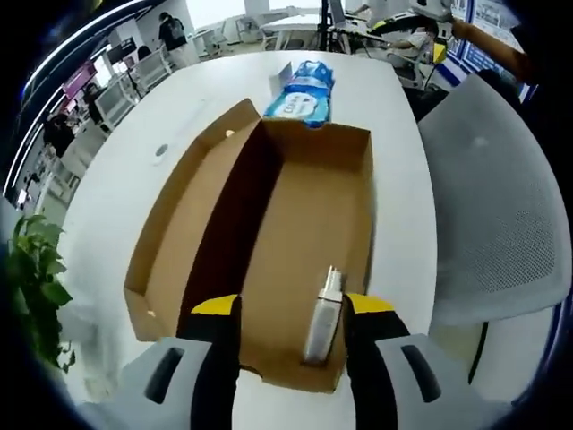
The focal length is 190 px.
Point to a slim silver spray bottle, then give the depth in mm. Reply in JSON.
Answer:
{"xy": [322, 318], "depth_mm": 183}

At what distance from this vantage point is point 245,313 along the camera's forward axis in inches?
8.38

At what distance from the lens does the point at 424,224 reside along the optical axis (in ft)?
0.821

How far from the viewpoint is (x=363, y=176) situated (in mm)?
246

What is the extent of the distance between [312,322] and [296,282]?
5.8 cm

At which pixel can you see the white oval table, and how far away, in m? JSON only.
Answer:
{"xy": [407, 206], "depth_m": 0.265}

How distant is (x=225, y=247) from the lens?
0.682 ft

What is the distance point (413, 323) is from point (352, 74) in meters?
0.664

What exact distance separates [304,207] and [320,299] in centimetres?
13.1

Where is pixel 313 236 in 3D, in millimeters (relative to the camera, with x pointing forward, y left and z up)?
(254, -27, -30)

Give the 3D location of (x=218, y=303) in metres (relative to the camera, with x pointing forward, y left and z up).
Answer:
(0.089, 0.041, -0.048)

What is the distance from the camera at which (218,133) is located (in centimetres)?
28.9

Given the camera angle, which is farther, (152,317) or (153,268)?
(153,268)

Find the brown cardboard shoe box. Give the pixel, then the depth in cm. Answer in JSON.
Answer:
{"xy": [295, 224], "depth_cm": 26.2}

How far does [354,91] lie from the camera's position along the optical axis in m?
0.416

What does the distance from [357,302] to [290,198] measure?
0.671ft

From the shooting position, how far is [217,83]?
0.506 metres

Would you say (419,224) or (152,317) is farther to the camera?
(419,224)

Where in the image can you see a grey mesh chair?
(496, 206)

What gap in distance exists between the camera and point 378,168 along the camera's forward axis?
0.299 metres

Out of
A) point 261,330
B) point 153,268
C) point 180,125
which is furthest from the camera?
point 180,125
